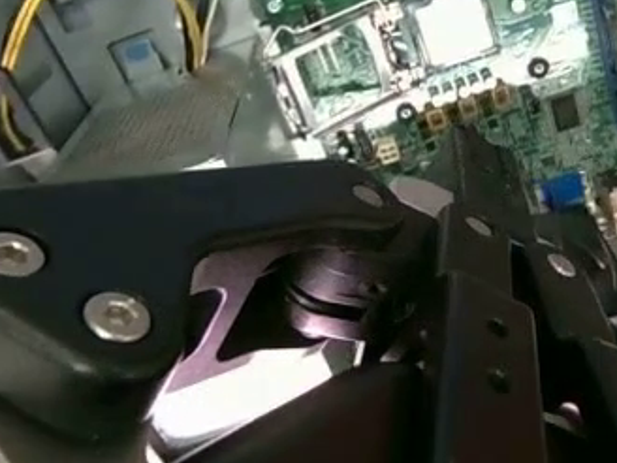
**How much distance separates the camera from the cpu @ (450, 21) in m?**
0.368

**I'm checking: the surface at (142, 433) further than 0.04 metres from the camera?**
yes

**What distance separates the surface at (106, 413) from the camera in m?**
0.076

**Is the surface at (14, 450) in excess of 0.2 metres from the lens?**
no

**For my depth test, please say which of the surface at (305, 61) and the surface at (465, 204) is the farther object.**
surface at (305, 61)

